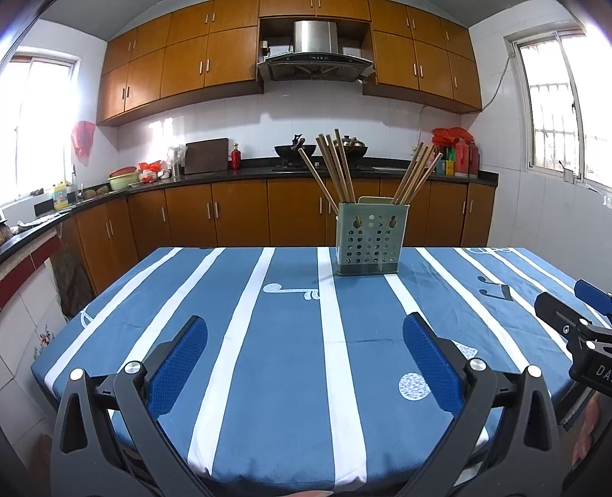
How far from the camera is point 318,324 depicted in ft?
1.051

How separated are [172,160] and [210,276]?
1848 millimetres

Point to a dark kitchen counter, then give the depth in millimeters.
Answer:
[267, 170], 1565 millimeters

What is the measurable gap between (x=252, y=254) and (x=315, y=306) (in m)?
0.251

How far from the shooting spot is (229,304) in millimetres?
362

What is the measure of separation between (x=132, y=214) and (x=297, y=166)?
1.334 m

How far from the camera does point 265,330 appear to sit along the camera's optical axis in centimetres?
30.6

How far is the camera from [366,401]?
197 mm

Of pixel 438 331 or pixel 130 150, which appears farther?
pixel 130 150

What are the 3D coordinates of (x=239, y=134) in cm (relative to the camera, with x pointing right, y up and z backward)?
(-57.5, 99.7, -184.2)

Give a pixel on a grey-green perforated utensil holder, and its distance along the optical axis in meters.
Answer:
[367,241], 0.428 meters

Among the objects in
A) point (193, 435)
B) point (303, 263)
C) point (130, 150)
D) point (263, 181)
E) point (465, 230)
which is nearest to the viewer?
point (193, 435)

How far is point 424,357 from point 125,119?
2.604 meters

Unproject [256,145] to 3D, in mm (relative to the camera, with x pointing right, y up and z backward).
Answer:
(-418, 893, -1887)

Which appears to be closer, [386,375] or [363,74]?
[386,375]

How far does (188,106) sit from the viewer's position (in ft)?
5.593

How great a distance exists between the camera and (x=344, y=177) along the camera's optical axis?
1.220ft

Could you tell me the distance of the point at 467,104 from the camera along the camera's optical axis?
4.766 feet

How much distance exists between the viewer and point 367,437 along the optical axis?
0.156 metres
